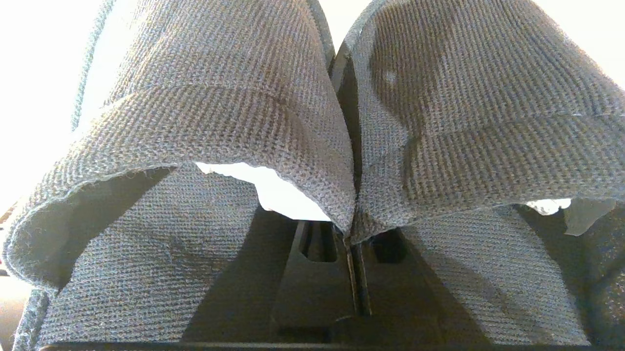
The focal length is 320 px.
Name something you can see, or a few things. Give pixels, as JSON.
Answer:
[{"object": "slippers", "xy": [312, 126]}]

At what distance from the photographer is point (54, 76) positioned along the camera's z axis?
43.3cm

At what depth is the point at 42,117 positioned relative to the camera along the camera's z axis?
1.492 feet

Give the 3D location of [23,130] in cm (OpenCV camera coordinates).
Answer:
(-43.3, -6.9, 46.3)

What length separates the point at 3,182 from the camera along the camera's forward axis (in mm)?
497

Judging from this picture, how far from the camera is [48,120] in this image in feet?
1.498

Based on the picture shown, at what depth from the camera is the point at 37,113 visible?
1.484 feet

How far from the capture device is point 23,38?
41.6cm

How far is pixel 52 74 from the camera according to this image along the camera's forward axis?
43.2cm

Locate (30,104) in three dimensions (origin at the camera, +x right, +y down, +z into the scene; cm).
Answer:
(-40.9, -10.6, 44.8)

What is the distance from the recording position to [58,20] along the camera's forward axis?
40.7 cm
